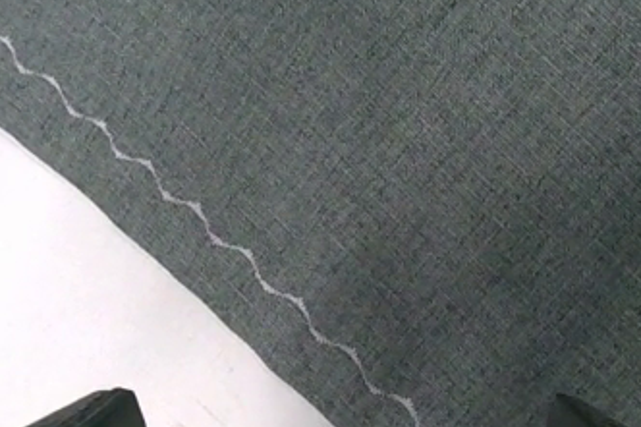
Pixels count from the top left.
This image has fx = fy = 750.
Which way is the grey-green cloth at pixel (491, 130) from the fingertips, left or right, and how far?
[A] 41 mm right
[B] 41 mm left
A
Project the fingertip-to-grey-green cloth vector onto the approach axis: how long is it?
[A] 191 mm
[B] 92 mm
B
